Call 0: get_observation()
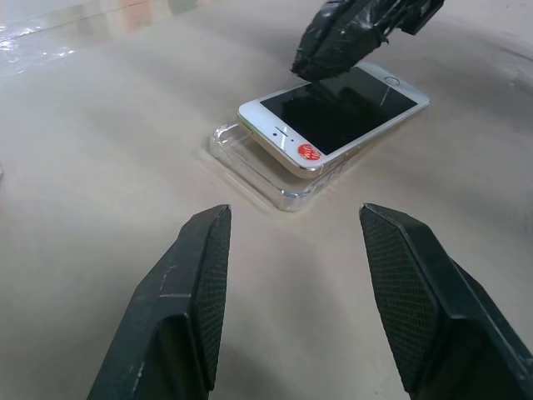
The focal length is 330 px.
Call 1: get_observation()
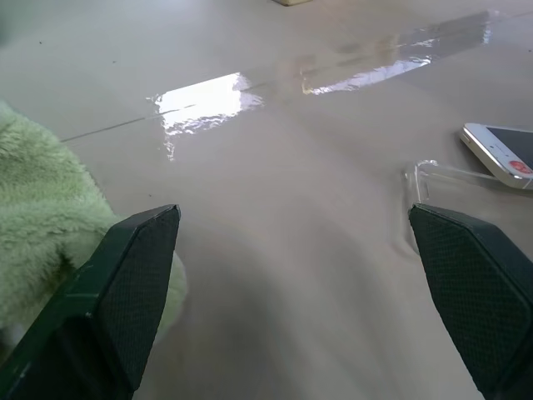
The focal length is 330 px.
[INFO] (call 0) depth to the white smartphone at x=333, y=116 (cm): 18
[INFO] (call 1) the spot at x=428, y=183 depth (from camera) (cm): 17
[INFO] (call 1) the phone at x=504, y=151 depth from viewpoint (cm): 19
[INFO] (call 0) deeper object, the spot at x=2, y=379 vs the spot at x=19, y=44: spot at x=19, y=44
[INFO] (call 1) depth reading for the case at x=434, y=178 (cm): 18
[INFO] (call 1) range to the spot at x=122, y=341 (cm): 6
